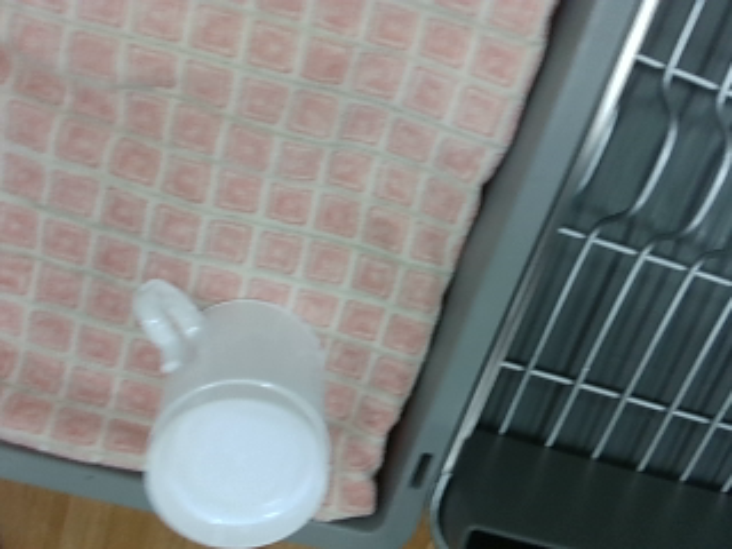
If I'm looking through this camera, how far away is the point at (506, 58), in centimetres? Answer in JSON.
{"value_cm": 28.3}
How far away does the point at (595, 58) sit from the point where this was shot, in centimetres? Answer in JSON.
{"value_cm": 26.7}
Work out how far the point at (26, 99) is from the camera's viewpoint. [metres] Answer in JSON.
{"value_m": 0.289}
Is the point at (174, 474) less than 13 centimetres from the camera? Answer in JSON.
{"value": false}
